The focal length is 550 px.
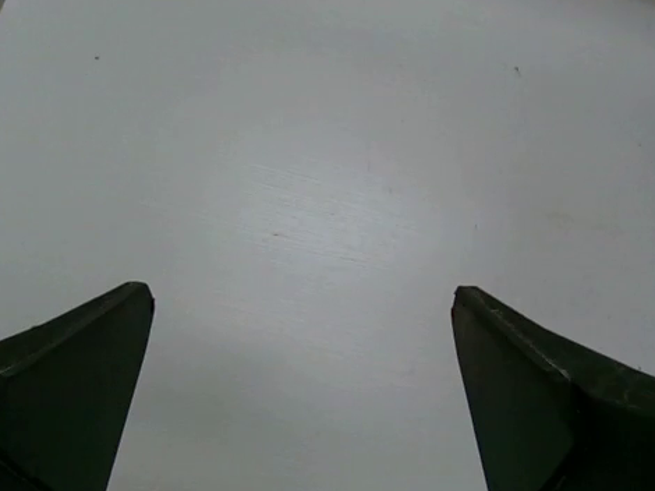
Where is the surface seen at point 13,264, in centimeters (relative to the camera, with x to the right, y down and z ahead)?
(-27.1, 1.6, 46.5)

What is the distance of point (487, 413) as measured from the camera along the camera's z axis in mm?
123

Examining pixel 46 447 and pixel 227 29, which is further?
pixel 227 29

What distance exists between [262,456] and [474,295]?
0.38 meters

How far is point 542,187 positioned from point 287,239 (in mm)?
262

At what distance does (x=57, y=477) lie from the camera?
0.10 meters

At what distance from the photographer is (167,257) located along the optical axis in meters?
0.48

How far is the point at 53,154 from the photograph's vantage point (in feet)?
1.60

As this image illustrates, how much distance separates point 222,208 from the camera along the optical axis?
1.640 ft

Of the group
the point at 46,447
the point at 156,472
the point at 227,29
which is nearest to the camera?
the point at 46,447

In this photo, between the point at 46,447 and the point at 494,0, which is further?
the point at 494,0

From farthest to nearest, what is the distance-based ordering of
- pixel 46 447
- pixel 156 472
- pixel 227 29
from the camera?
pixel 227 29
pixel 156 472
pixel 46 447

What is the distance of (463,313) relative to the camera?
0.461ft

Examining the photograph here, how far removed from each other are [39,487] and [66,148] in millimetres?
457

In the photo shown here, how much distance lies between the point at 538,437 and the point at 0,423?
87mm

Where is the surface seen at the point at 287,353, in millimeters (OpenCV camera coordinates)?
(-35, 95, 484)

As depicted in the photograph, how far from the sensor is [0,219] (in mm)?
470

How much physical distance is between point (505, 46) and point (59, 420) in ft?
1.92

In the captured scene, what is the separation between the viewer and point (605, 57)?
590 millimetres

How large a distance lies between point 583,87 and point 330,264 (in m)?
0.34

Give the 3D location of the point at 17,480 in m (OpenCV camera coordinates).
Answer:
(-0.050, 0.038, 0.088)

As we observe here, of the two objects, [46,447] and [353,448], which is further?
[353,448]

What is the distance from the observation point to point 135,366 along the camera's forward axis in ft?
0.46
